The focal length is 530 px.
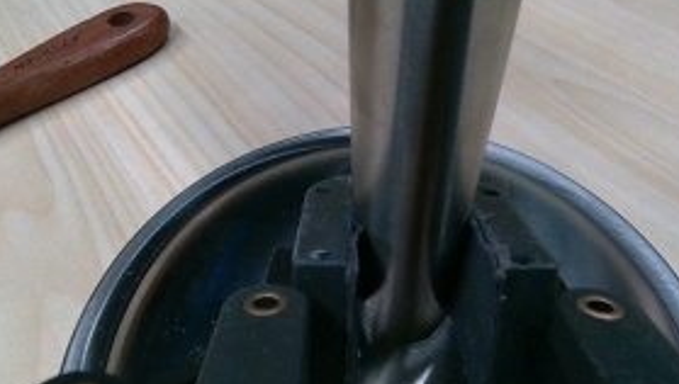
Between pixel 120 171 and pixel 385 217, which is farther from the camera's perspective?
pixel 120 171

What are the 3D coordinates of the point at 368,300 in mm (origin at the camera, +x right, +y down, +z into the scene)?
(5, 18, 88)

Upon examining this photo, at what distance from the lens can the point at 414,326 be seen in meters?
0.089

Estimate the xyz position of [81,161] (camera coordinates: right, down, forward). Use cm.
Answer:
(-8.0, -1.0, 16.6)

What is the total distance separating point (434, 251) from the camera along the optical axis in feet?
0.254

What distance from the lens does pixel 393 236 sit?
0.249ft

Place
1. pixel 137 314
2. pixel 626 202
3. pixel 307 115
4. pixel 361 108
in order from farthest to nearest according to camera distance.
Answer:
1. pixel 307 115
2. pixel 626 202
3. pixel 137 314
4. pixel 361 108

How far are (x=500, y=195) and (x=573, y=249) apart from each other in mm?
39

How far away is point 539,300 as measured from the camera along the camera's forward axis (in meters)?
0.070

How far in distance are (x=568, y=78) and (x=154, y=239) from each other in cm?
14.9

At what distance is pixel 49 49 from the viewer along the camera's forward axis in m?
0.184

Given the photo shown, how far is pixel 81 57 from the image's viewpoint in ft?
0.601

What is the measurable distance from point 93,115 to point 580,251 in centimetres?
15.6

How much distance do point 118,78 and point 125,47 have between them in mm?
12

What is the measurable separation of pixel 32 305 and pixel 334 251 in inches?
3.86

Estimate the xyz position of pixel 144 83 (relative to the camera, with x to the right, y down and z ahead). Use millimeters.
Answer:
(-70, -39, 191)

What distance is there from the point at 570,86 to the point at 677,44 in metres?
0.055

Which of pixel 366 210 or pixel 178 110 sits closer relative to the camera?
pixel 366 210

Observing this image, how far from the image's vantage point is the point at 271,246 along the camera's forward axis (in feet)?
0.407

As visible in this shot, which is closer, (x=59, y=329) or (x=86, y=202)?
(x=59, y=329)

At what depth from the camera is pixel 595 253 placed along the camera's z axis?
0.396ft

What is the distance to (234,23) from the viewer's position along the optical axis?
8.52 inches

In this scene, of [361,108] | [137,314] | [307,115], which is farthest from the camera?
[307,115]
